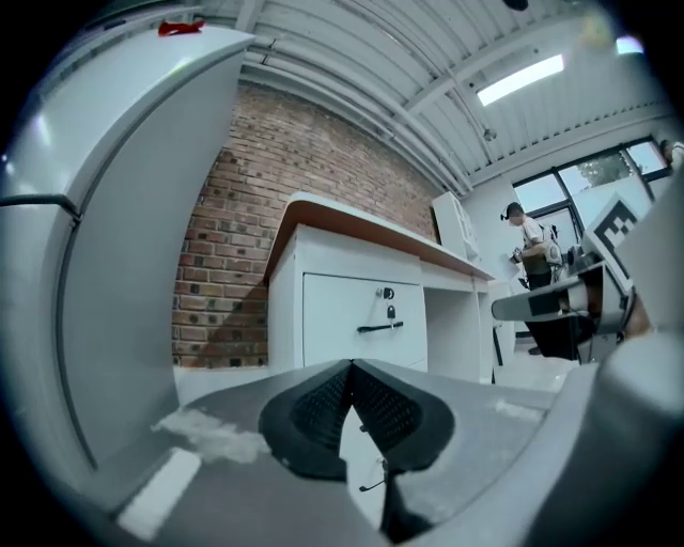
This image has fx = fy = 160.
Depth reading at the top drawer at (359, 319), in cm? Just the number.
27.5
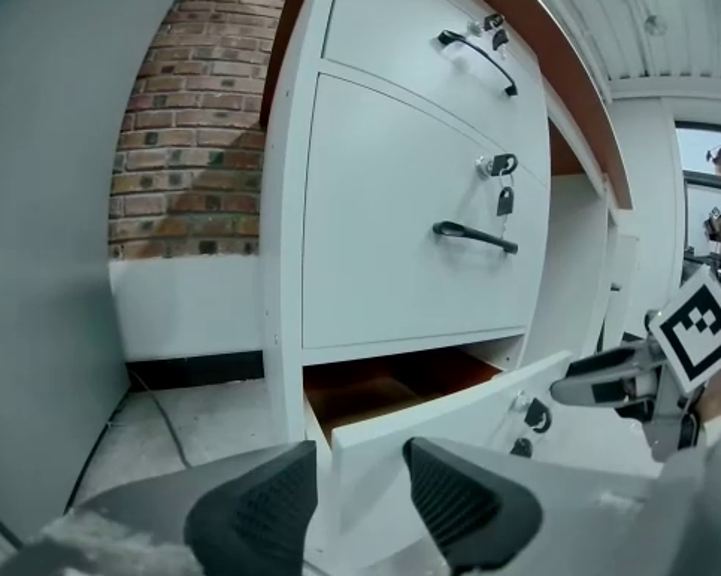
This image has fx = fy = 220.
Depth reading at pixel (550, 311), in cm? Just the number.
60.6
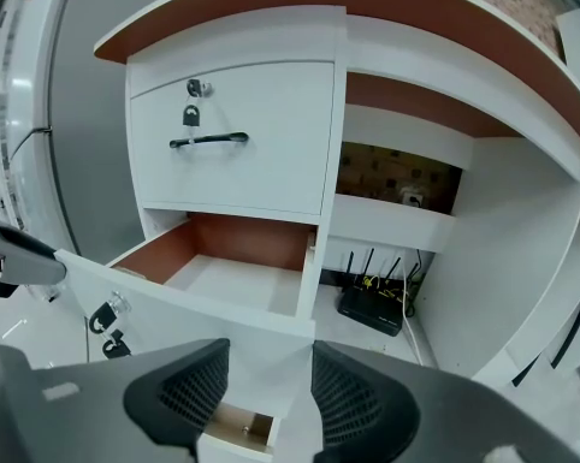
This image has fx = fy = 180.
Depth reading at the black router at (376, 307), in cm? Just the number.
64.8
